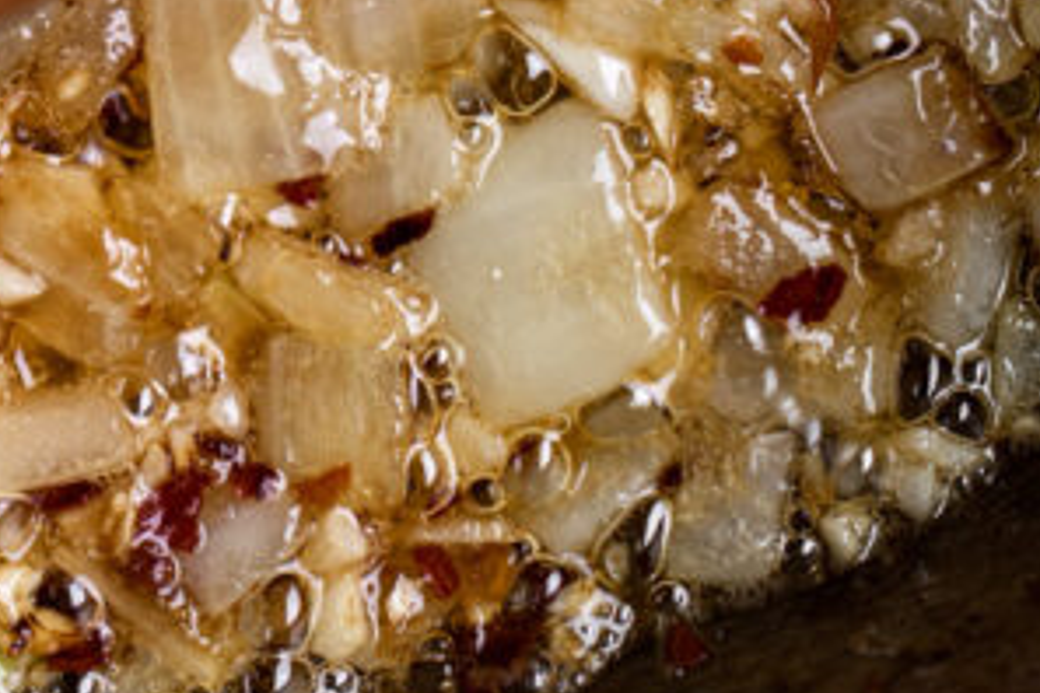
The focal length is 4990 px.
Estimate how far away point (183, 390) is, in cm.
23.3
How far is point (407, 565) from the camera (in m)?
0.23
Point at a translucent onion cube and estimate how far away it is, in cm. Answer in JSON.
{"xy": [548, 271], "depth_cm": 23.3}
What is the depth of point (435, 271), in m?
0.23
